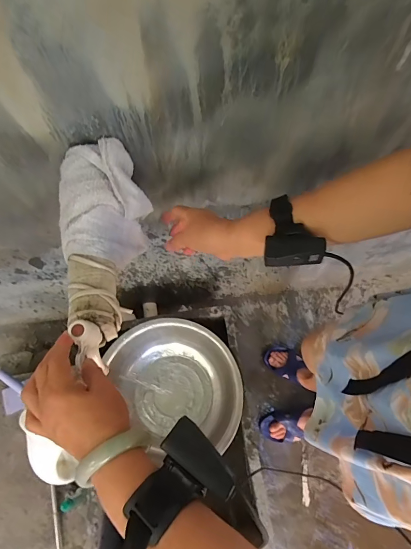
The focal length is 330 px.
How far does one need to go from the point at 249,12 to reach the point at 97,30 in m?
0.164

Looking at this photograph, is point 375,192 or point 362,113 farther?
point 362,113

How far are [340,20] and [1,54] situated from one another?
1.248 feet

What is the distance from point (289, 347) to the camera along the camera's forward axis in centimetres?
134.2

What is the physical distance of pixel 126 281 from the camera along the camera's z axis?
103.5cm

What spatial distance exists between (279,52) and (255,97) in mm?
64

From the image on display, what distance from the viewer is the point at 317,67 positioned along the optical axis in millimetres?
426

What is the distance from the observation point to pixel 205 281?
44.51 inches

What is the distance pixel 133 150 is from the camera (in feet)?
1.712

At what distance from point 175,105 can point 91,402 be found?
38.3 centimetres

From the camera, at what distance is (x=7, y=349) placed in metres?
1.336

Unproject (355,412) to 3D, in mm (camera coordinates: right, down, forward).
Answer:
(261, 240, 578)

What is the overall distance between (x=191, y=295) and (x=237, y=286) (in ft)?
0.653

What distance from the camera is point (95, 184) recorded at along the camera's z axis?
1.526 ft

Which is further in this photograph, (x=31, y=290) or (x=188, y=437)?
(x=31, y=290)

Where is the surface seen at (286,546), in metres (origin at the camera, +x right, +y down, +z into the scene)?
(0.284, 0.957, 1.171)

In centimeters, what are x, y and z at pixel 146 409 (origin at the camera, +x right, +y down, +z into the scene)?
(-17.8, 40.4, 99.7)

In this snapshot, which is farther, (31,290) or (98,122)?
(31,290)

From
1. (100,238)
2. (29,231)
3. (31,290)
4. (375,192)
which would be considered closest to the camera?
(375,192)

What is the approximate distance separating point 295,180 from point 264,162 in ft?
0.261

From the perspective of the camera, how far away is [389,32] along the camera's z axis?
396 mm

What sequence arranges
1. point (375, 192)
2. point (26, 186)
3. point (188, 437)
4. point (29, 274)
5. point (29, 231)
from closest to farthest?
point (188, 437) < point (375, 192) < point (26, 186) < point (29, 231) < point (29, 274)

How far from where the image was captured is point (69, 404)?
0.306m
